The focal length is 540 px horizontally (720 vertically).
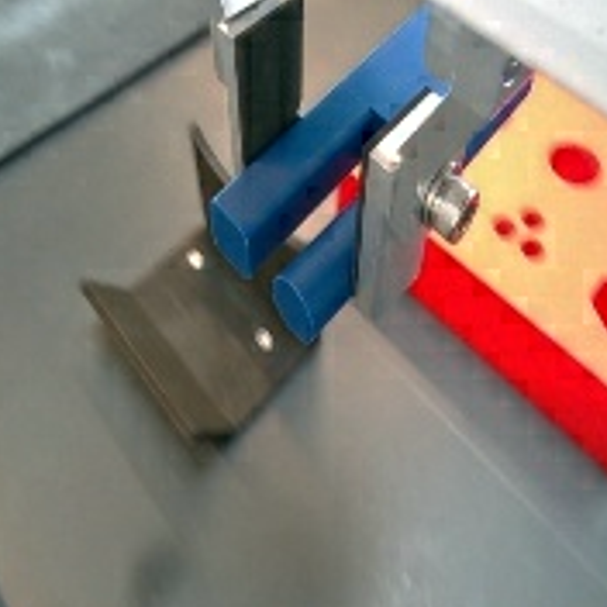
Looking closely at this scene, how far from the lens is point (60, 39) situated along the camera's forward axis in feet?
1.570

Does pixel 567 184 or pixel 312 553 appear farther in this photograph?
pixel 567 184

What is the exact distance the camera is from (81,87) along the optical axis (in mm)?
485

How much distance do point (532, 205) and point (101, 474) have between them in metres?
0.305

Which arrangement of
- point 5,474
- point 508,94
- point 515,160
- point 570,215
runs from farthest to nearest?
1. point 515,160
2. point 570,215
3. point 5,474
4. point 508,94

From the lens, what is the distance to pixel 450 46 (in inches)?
4.08

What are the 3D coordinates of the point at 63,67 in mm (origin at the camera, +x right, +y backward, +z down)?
(-214, -479, -158)

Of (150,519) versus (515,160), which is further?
(515,160)

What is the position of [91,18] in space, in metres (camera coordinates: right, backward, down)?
(-0.194, -0.492, -0.195)

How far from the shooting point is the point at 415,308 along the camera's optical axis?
381 mm

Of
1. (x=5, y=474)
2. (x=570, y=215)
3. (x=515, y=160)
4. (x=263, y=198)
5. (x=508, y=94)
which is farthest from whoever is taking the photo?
(x=515, y=160)

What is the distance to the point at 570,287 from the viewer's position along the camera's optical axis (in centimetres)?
32.4

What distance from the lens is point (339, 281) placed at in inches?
5.19

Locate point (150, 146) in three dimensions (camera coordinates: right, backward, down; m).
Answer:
(-0.133, -0.467, -0.102)

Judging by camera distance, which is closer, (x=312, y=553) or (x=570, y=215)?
(x=312, y=553)

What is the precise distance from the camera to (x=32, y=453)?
33.1 cm

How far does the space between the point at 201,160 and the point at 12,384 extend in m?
0.170

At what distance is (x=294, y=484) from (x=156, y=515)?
0.270 feet

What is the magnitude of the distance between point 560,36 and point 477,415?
0.968 ft

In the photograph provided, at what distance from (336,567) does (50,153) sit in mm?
358

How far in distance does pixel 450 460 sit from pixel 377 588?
7.5cm

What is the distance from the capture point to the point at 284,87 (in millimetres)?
140

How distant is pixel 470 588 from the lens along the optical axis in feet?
0.954
